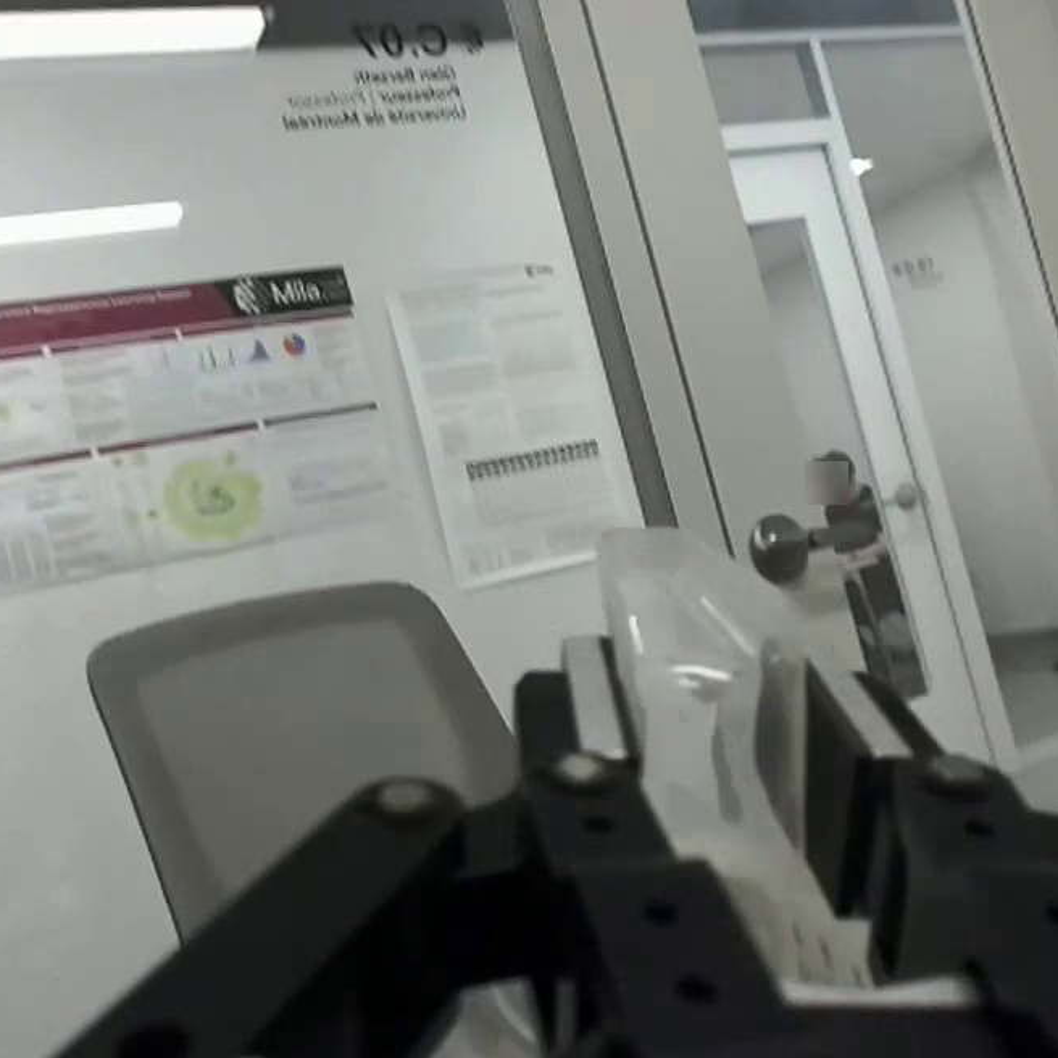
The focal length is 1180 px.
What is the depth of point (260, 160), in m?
2.121
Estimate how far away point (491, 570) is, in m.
2.260
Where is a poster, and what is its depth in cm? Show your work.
Location: (139, 424)
Edge pixels: (117, 292), (162, 562)
Span in pixels = √((162 − 117)² + (562 − 292)²) = 274 px
Actual span ≈ 47.4 cm
Distance = focal length × actual span ÷ span in pixels = 1180 × 47.4 ÷ 274 = 204.1 cm
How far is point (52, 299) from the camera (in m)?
2.001
